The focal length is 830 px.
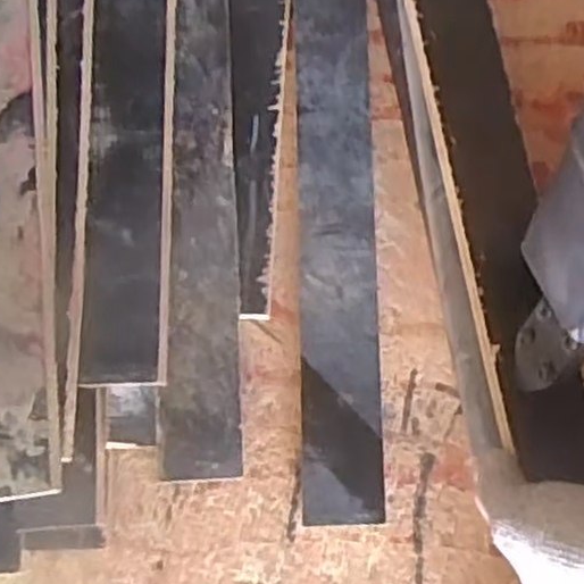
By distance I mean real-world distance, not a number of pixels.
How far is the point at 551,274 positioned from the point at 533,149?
221 millimetres

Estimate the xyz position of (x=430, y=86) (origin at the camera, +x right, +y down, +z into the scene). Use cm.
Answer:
(7.9, -11.7, 46.8)

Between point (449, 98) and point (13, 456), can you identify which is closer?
point (13, 456)

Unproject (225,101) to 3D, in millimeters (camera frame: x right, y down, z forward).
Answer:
(-40, -114, 496)

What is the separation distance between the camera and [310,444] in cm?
47.1

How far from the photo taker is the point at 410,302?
50.2 cm

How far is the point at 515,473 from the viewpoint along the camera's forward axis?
40.8 cm

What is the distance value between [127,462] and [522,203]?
27.0 cm

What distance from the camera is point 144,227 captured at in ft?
1.50

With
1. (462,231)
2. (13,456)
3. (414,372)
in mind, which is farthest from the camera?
(414,372)

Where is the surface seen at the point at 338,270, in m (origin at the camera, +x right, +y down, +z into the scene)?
(0.028, -0.013, 0.493)

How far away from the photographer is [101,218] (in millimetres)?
460

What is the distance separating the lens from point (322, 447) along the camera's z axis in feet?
1.54

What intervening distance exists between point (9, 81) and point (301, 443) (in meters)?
0.26

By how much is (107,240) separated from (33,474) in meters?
0.13

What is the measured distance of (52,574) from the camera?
47.9 cm

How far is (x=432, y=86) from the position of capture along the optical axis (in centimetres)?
46.5

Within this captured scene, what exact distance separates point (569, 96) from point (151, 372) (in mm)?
311

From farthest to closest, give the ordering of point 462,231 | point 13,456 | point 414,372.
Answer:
point 414,372
point 462,231
point 13,456

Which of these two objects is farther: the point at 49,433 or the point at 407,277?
the point at 407,277

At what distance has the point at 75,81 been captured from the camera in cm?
47.5

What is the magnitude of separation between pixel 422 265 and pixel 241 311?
11.5 centimetres

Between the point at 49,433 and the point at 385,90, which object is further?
the point at 385,90
